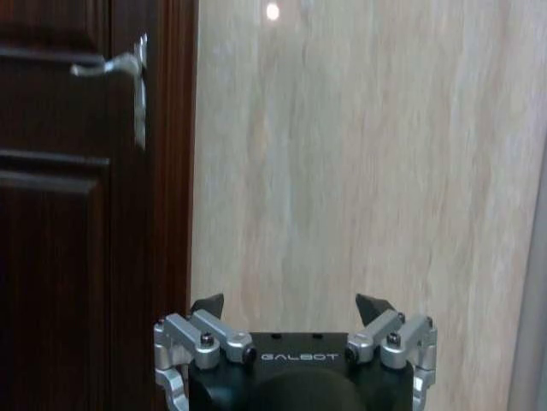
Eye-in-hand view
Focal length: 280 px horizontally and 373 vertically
Query: Let me know the depth of the spot at pixel <409, 274>.
(A) 21.2 cm (B) 40.3 cm
Result: B
Query: Between the spot at pixel <409, 274> and the spot at pixel <506, 199>, what's the distance?
(A) 9.1 cm (B) 15.8 cm (C) 3.0 cm (D) 5.2 cm
Result: B
Query: Need depth of the spot at pixel <506, 199> from the camera.
(A) 77.7 cm (B) 39.4 cm
Result: B
Query: The spot at pixel <275, 220> — depth?
(A) 116.4 cm (B) 68.2 cm (C) 39.9 cm
Result: C
Query: Does the spot at pixel <387, 234> appear closer to the camera than the spot at pixel <125, 175> in this picture?
(A) No (B) Yes
Result: B
Query: Could you check if the spot at pixel <326, 210> is closer to the camera than 53 cm?
(A) No (B) Yes
Result: B
